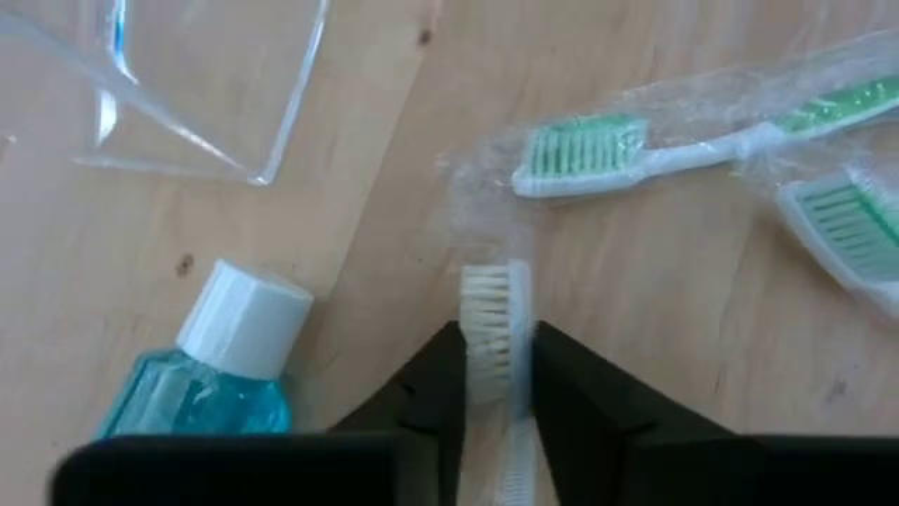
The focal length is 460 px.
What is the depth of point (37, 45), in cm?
11.5
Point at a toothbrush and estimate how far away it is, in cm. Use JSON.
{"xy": [587, 159], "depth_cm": 10.2}
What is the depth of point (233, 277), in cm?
9.1
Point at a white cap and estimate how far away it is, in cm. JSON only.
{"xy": [245, 321], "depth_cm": 9.1}
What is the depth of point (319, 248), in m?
0.110
